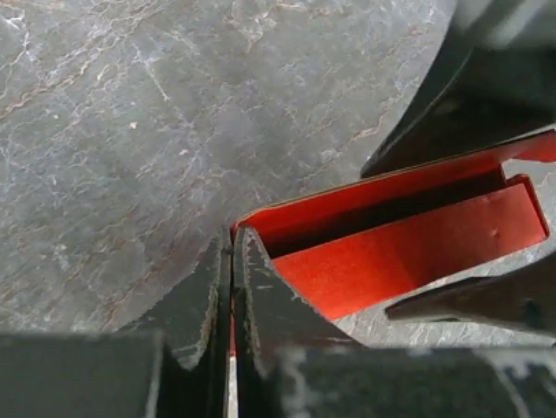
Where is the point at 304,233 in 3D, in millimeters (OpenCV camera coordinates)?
(9, 8, 179)

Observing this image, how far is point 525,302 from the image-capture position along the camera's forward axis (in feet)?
0.47

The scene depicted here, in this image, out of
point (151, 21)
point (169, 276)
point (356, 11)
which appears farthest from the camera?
point (356, 11)

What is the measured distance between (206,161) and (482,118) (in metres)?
0.12

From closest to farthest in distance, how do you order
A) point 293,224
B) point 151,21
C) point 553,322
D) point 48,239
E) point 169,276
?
point 553,322 → point 293,224 → point 48,239 → point 169,276 → point 151,21

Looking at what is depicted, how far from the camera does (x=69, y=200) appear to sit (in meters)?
0.22

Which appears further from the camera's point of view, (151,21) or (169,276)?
(151,21)

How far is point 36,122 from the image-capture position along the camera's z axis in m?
0.22

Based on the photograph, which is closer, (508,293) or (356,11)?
(508,293)

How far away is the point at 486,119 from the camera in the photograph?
18.6cm

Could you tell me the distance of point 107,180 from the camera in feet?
0.75

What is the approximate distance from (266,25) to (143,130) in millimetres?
102

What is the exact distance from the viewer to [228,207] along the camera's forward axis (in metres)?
0.25

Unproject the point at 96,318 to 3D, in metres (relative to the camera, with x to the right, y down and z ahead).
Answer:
(-0.072, 0.043, 0.211)

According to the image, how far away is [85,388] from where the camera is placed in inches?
1.25

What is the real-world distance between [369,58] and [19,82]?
202 mm

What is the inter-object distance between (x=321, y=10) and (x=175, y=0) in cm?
9.4

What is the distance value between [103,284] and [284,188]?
0.332ft

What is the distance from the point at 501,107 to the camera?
0.587 feet

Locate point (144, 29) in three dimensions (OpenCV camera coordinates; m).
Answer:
(-0.066, -0.088, 0.255)

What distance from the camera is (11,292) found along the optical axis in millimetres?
198

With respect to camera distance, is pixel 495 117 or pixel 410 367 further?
pixel 495 117

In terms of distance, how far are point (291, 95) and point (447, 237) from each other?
0.13 m
